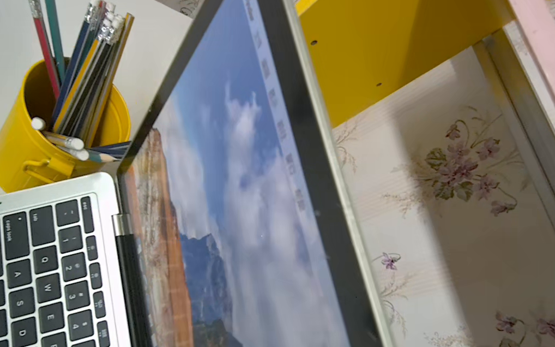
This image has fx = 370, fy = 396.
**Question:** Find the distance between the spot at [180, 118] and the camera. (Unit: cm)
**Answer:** Its depth is about 19.7 centimetres.

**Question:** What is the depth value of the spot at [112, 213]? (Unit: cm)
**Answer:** It's 25.7 centimetres away.

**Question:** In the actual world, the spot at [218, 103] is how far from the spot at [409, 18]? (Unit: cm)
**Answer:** Around 24.7 centimetres, point to point.

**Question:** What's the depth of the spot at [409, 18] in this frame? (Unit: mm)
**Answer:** That's 344 millimetres.

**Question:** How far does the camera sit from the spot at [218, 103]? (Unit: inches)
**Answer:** 6.5 inches or so.

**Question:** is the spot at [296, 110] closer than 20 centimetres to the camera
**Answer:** Yes

